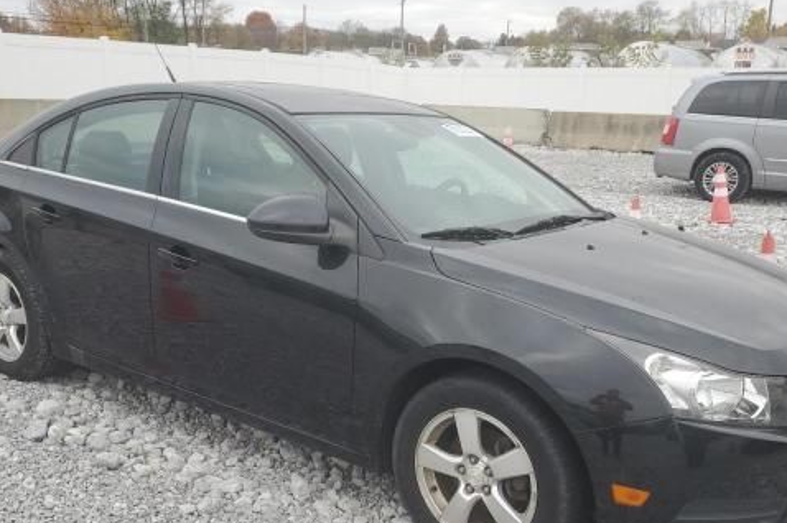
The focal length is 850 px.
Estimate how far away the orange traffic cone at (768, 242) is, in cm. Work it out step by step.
Endpoints: (767, 229), (767, 259)
Real span ≈ 27.0 cm
Span in pixels = 259 - 229 = 30 px
Distance = focal length * real span / span in pixels = 850 * 27.0 / 30 = 765.0 cm
